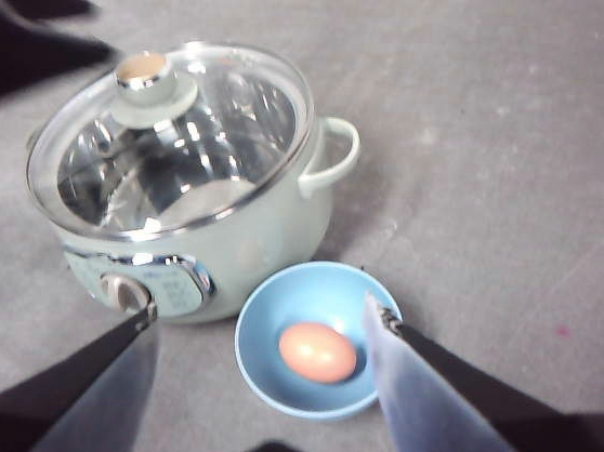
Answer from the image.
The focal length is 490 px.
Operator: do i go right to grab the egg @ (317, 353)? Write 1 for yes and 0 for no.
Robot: 1
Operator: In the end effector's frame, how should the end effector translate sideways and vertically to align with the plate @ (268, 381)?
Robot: 2 millimeters to the right, 164 millimeters down
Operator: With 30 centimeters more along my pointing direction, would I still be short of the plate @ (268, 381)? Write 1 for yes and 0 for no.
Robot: 0
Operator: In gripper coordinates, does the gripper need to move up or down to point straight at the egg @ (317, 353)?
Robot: down
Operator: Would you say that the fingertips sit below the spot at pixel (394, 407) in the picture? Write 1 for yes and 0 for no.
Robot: 0
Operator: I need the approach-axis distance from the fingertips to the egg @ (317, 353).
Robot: approx. 183 millimeters
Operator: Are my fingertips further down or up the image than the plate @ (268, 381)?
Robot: up
